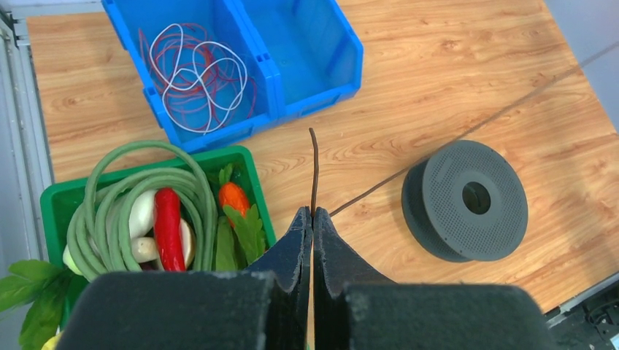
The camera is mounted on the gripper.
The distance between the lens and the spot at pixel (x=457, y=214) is 49 centimeters.
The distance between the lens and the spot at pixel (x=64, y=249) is 35 centimeters.
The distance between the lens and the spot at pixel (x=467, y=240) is 48 centimeters.
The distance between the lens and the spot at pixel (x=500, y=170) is 53 centimeters.
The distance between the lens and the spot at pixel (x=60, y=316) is 32 centimeters.
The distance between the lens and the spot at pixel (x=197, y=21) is 51 centimeters.
